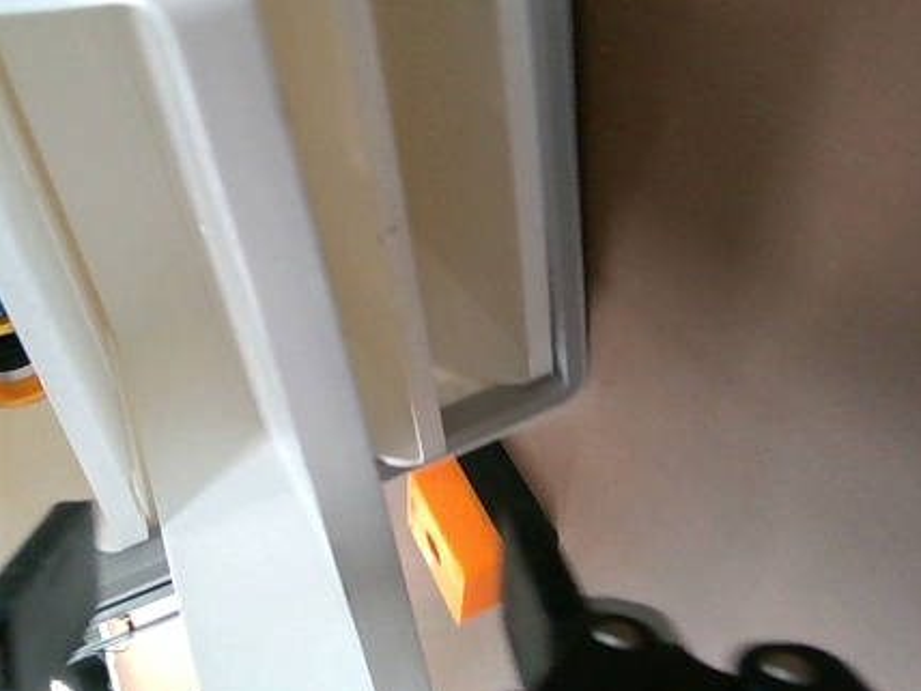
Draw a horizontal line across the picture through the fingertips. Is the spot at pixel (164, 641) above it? No.
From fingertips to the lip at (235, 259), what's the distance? My estimate: 2.8 inches.
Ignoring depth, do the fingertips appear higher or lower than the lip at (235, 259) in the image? In the image, the fingertips appear lower than the lip at (235, 259).
